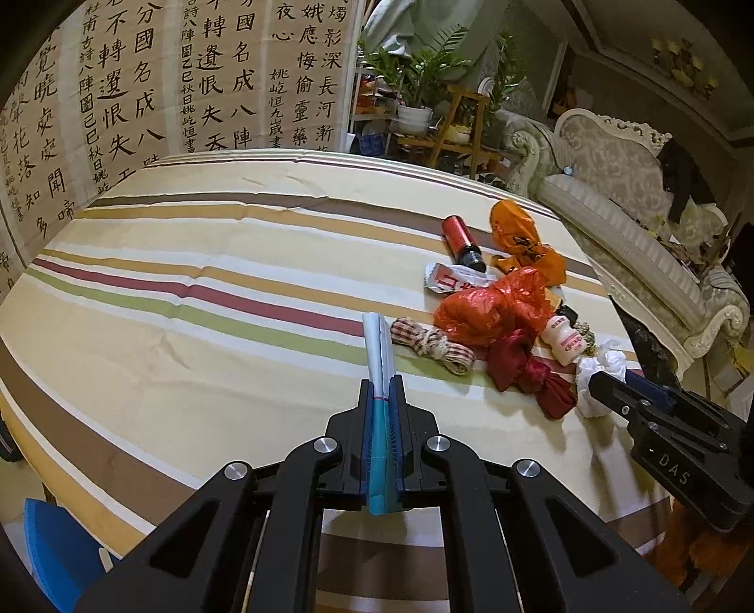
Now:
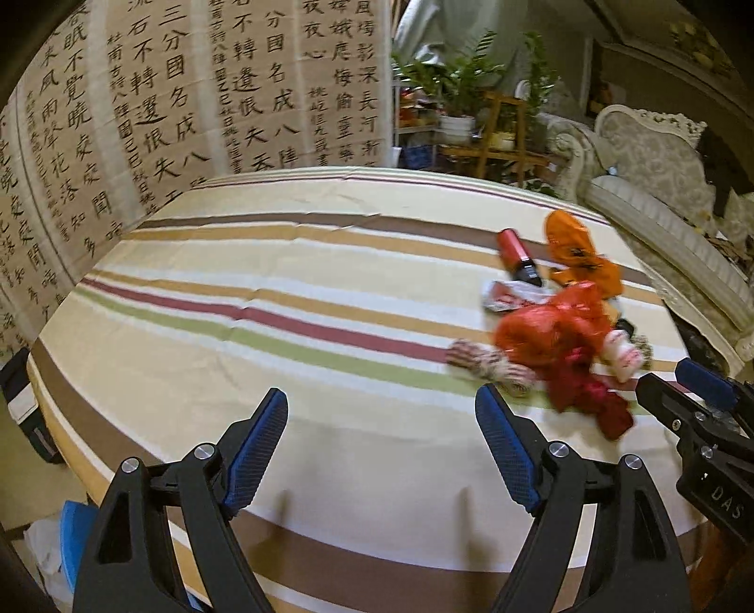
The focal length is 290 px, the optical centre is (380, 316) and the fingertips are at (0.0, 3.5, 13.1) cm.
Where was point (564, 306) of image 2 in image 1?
[504, 290]
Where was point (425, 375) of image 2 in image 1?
[366, 352]
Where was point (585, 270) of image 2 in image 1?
[529, 258]
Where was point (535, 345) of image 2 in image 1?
[475, 326]
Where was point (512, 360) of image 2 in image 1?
[452, 339]
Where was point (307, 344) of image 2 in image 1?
[252, 321]
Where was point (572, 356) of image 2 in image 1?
[513, 337]
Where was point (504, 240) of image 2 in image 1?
[449, 226]
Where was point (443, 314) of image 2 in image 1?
[385, 294]
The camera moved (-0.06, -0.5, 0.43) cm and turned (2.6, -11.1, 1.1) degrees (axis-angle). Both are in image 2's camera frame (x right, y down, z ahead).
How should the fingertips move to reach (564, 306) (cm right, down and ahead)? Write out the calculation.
Same point in image 1: (504, 290)
Lens distortion: too large to triangulate
Depth ≈ 15.7 cm
Right of the camera ≈ 11.7 cm
Down from the camera ≈ -0.6 cm
From the fingertips = (right, down, depth) - fingertips = (11.7, -0.6, 15.7) - (0.0, 3.5, 13.1) = (11.7, -4.1, 2.6) cm
Between the fingers? no
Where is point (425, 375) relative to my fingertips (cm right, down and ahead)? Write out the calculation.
Same point in image 1: (366, 352)
Lens distortion: small
Corrected for the turn = (366, 352) rotated by (-2.6, 11.1, -1.1) degrees = (423, 366)
Disparity in y = 366 - 375 = -9 px, too small to triangulate
Depth ≈ 16.4 cm
Right of the camera = (x - centre x) * depth / focal length = (425 - 380) * 16.4 / 290 = 2.5 cm
Down from the camera = (y - centre y) * depth / focal length = (375 - 316) * 16.4 / 290 = 3.3 cm
From the fingertips = (right, down, depth) - fingertips = (2.5, 3.3, 16.4) - (0.0, 3.5, 13.1) = (2.5, -0.2, 3.3) cm
Between the fingers? no
